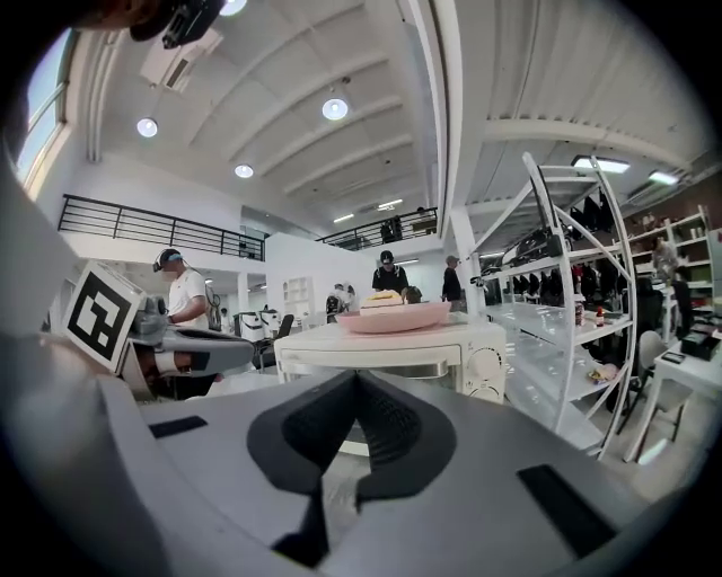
Prompt: how far away is point (490, 367) from the camera in this shot
Report lengths in cm. Round it. Digits only.
Response: 20

Prompt: Q: distance between point (276, 183) and the pink plate at pixel (395, 316)? Report lengths in cm. Round it. Digits only.
Response: 744

Prompt: Is point (281, 290) at less than 1000 cm from the camera?
Response: Yes

